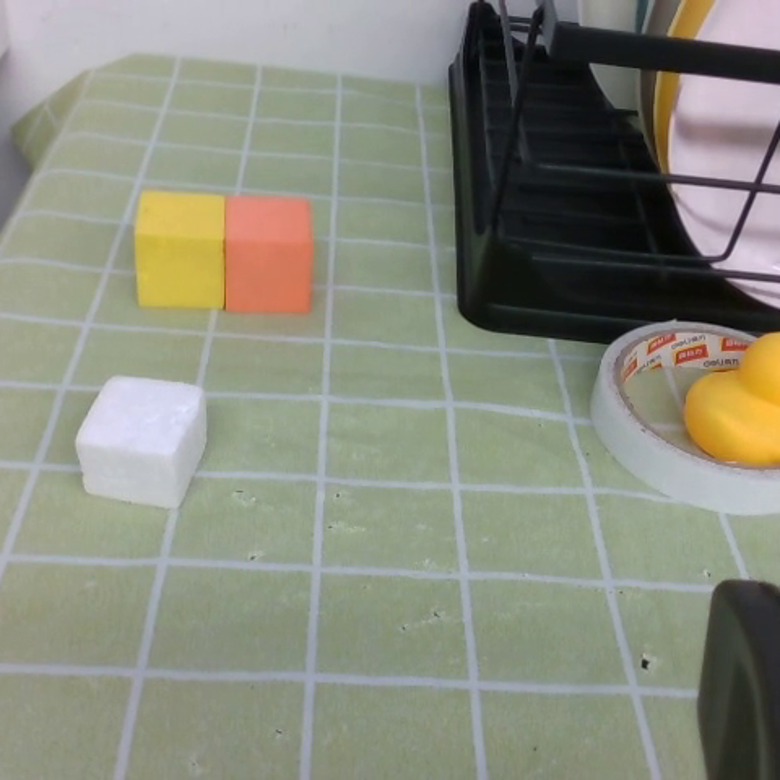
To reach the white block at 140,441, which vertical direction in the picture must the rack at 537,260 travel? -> down
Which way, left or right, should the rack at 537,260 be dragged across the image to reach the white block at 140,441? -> left
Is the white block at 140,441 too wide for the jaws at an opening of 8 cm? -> no
